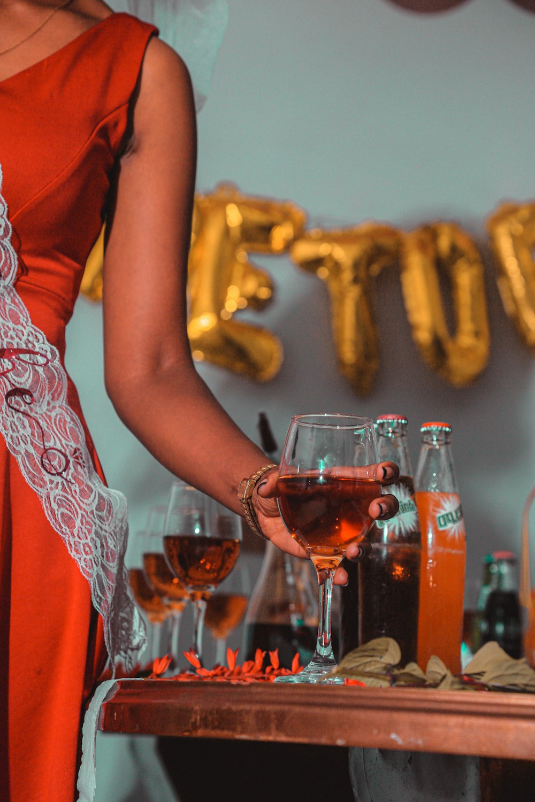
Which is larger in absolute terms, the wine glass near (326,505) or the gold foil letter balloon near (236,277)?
The gold foil letter balloon.
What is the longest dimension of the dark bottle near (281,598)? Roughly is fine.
1ft.
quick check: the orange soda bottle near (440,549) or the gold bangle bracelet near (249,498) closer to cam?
The gold bangle bracelet.
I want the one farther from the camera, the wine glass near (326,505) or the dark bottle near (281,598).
The dark bottle.
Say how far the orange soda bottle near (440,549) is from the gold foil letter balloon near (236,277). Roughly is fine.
4ft.
